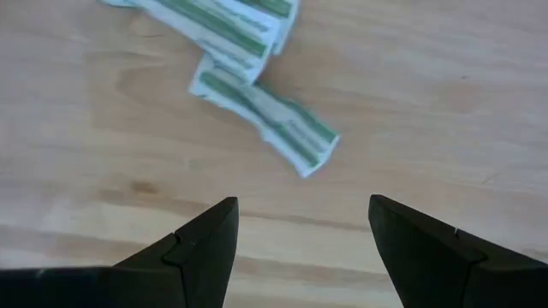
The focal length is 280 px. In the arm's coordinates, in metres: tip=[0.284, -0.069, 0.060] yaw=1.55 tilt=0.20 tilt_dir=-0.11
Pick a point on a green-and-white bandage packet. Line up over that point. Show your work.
Green-and-white bandage packet: at (297, 133)
Where the gripper would land: (296, 137)
Offset right in the image ≈ 0.001 m
Offset up in the image ≈ 0.002 m
Image right, in the arm's axes = (cos(yaw), sin(yaw)) = (cos(1.55), sin(1.55)) = (0.021, 1.000)
Image up, in the arm's axes = (-sin(yaw), cos(yaw)) = (-1.000, 0.021)
Move = offset right × image right + offset up × image up = 0.001 × (0.021, 1.000) + 0.002 × (-1.000, 0.021) = (-0.002, 0.001) m
Goal = tip + move = (0.284, -0.069) + (-0.002, 0.001) = (0.282, -0.068) m
Distance to move = √((-0.002)² + 0.001²) = 0.002 m
Already lined up (within 0.02 m)? 0.002 < 0.02, so yes
